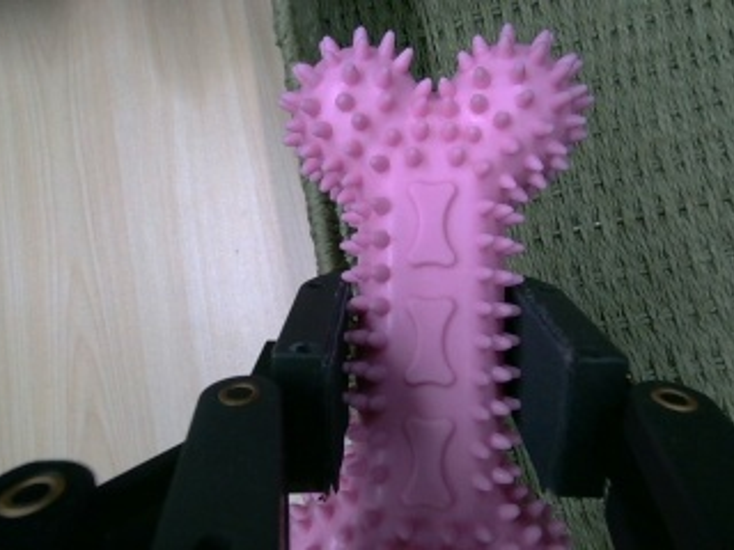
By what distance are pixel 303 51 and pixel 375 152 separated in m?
0.11

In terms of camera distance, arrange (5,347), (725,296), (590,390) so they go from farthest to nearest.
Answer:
(5,347), (725,296), (590,390)

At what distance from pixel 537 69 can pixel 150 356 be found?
0.872 ft

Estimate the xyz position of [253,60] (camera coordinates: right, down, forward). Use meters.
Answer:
(-0.069, -0.130, 0.303)

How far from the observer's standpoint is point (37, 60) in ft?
1.08

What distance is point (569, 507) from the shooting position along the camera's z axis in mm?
229

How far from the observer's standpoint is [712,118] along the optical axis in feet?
0.81

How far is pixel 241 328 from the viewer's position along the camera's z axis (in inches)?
10.86

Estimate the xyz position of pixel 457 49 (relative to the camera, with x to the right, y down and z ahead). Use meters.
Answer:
(0.051, -0.127, 0.279)

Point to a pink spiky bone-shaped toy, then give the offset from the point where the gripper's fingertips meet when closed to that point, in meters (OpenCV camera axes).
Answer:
[436, 216], offset (0.000, -0.015, -0.037)

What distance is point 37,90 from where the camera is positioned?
325mm

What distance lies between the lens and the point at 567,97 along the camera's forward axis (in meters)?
0.07

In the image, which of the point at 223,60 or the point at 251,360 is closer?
the point at 251,360

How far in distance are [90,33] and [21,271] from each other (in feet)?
0.53

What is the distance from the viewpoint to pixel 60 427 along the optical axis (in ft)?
0.93

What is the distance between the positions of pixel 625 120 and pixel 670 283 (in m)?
0.09

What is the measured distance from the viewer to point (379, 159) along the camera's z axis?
76mm

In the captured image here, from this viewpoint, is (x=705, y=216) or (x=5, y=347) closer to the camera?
(x=705, y=216)
